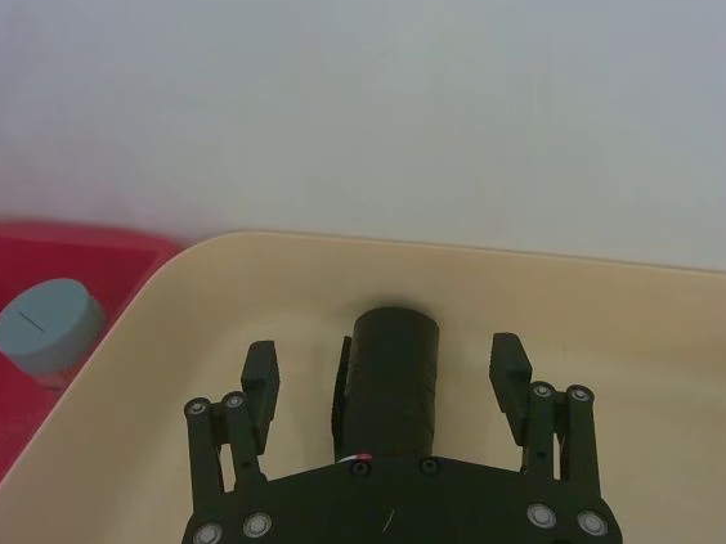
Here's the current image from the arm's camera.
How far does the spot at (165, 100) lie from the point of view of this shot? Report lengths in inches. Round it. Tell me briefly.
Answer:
In this image, the depth of the spot at (165, 100) is roughly 10 inches.
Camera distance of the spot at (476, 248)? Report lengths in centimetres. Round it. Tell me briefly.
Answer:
Looking through the camera, the spot at (476, 248) is about 27 centimetres away.
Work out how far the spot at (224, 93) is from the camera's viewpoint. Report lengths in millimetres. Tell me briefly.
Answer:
The spot at (224, 93) has a depth from the camera of 245 millimetres.
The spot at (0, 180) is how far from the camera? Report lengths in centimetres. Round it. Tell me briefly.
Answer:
The distance from the camera to the spot at (0, 180) is 34 centimetres.
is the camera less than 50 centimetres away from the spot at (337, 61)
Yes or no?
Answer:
Yes
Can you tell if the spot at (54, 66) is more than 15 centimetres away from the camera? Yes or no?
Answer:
Yes
